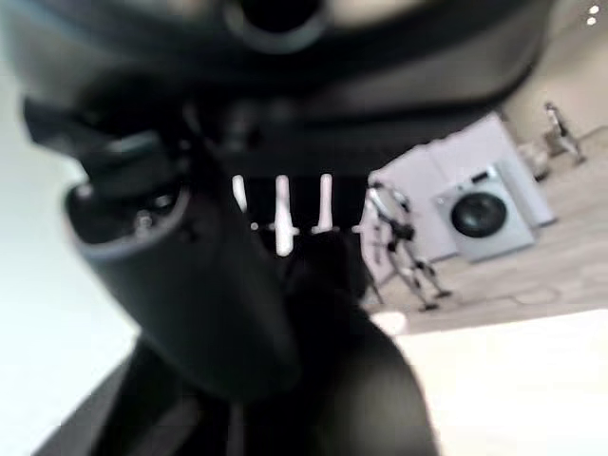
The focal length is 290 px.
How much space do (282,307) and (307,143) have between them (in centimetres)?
4.8

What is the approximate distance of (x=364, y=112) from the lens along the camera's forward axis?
0.067 metres

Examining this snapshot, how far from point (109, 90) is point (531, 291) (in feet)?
7.031

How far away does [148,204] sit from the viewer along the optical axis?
7.0 cm

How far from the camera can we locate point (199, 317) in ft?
0.238

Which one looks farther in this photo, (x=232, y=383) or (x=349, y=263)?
(x=349, y=263)

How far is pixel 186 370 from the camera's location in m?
0.080

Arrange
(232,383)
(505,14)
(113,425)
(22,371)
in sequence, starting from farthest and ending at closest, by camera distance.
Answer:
(22,371)
(113,425)
(232,383)
(505,14)

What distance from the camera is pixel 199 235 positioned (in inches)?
2.57

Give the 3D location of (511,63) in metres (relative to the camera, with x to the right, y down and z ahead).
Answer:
(0.047, -0.039, 0.064)

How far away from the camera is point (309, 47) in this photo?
0.061m

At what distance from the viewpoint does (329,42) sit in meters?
0.061

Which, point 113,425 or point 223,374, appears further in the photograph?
point 113,425

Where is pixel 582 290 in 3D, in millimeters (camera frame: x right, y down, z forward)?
(1372, 260, 1393)

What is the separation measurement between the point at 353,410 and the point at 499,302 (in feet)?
6.847

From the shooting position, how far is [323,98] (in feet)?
0.210

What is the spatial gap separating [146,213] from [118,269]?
0.014 meters
